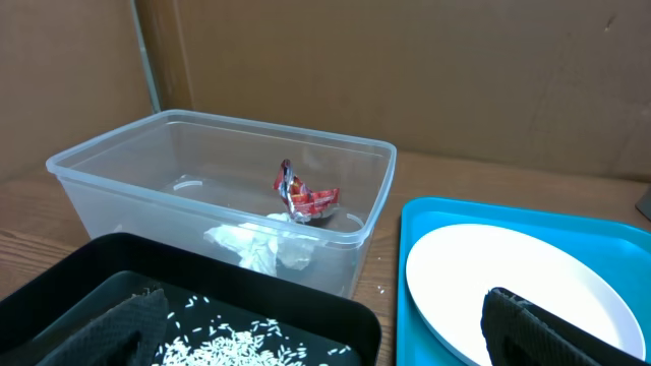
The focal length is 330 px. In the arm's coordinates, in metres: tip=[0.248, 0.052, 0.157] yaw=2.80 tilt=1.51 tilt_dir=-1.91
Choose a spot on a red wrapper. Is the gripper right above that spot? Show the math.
Red wrapper: at (310, 204)
Going straight down, the gripper lands: below the image
Error right in the image ≈ -0.010 m
Error up in the image ≈ 0.222 m
Image right, in the arm's axes = (cos(yaw), sin(yaw)) = (cos(2.80), sin(2.80)) = (-0.942, 0.335)
Image up, in the arm's axes = (-sin(yaw), cos(yaw)) = (-0.335, -0.942)
Move = error right × image right + error up × image up = -0.010 × (-0.942, 0.335) + 0.222 × (-0.335, -0.942) = (-0.065, -0.212) m
Goal = tip + move = (0.248, 0.052) + (-0.065, -0.212) = (0.183, -0.160) m
Distance to move = √((-0.065)² + (-0.212)²) = 0.222 m
Lined up (within 0.02 m)? 0.222 ≥ 0.02, so no
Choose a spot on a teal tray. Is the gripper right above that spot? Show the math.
Teal tray: at (604, 243)
Going straight down, the gripper lands: below the image
Error right in the image ≈ 0.343 m
Error up in the image ≈ 0.243 m
Image right, in the arm's axes = (cos(yaw), sin(yaw)) = (cos(2.80), sin(2.80)) = (-0.942, 0.335)
Image up, in the arm's axes = (-sin(yaw), cos(yaw)) = (-0.335, -0.942)
Move = error right × image right + error up × image up = 0.343 × (-0.942, 0.335) + 0.243 × (-0.335, -0.942) = (-0.405, -0.114) m
Goal = tip + move = (0.248, 0.052) + (-0.405, -0.114) = (-0.157, -0.062) m
Distance to move = √((-0.405)² + (-0.114)²) = 0.421 m
Lined up (within 0.02 m)? 0.421 ≥ 0.02, so no
